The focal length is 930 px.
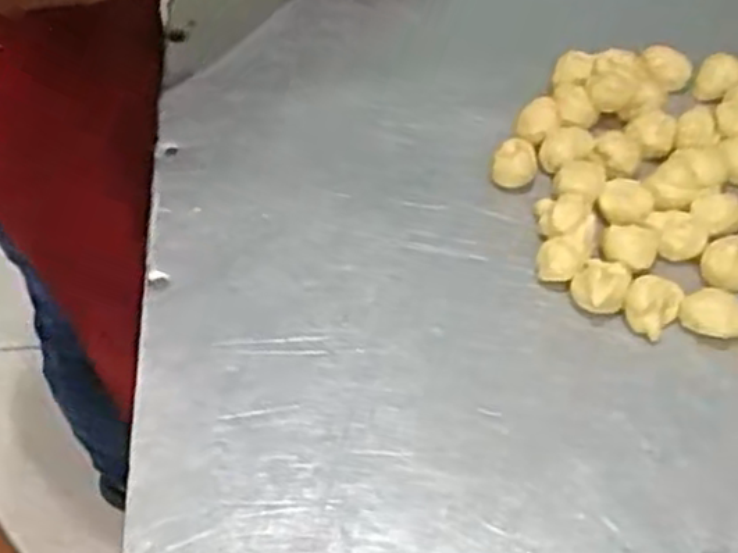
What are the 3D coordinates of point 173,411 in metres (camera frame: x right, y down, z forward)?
(-0.100, 0.070, 0.478)

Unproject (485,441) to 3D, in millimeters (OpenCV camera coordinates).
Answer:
(60, 85, 470)

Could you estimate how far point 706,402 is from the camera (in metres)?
0.477

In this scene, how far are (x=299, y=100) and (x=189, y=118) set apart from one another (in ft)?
0.242

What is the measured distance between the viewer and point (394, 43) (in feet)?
2.219

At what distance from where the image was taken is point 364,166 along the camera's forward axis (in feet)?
1.960

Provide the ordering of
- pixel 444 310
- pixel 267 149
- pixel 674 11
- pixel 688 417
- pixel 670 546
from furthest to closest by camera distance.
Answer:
1. pixel 674 11
2. pixel 267 149
3. pixel 444 310
4. pixel 688 417
5. pixel 670 546

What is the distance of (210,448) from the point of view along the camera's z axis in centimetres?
46.6

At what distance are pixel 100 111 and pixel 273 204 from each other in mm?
206

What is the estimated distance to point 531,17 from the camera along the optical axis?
1.133 meters

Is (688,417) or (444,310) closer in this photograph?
(688,417)

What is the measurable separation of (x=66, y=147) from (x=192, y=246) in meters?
0.221

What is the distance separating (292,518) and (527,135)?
284 millimetres

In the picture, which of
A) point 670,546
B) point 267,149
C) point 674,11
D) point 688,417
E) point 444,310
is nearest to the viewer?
point 670,546

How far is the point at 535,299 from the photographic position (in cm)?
52.5

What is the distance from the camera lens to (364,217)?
56.7 cm

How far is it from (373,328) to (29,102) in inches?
13.94

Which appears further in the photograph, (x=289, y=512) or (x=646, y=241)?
(x=646, y=241)

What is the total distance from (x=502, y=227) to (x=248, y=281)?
0.155 metres

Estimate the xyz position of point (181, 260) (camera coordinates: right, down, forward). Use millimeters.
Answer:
(-109, -9, 551)

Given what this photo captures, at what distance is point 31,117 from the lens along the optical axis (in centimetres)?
71.3

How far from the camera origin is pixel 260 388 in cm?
48.7

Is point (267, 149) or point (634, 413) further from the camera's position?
point (267, 149)
